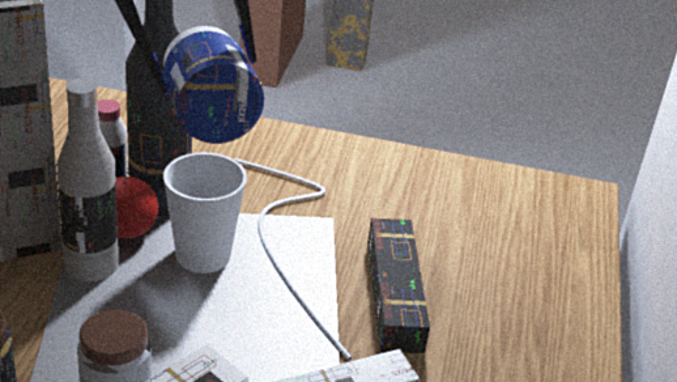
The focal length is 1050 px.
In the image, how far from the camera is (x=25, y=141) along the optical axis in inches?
42.64

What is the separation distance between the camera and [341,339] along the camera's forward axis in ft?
3.647

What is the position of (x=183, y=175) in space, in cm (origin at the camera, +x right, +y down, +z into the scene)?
(-17.3, -1.7, 116.7)

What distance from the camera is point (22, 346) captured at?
1.058 m

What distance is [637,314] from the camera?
121.9 centimetres

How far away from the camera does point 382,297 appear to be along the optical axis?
1.114m

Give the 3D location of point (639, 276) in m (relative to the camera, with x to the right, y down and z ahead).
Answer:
(0.352, 0.100, 1.249)

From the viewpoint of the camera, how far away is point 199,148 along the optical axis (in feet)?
4.512

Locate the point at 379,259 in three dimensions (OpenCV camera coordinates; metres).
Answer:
(0.045, 0.076, 1.165)

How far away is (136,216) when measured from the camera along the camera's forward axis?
3.845 ft

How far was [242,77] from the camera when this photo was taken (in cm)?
89.3

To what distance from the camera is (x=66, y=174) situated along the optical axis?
106.5cm

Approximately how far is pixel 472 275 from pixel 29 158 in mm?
512
